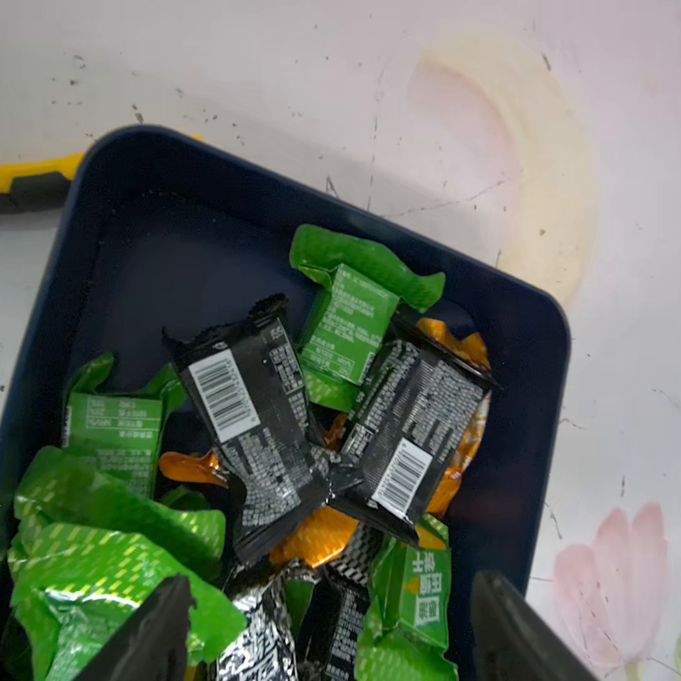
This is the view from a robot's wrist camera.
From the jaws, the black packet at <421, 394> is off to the right as seen in the photo.
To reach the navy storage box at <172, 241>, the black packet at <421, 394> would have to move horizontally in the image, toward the left.
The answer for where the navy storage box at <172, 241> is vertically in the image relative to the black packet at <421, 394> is up.
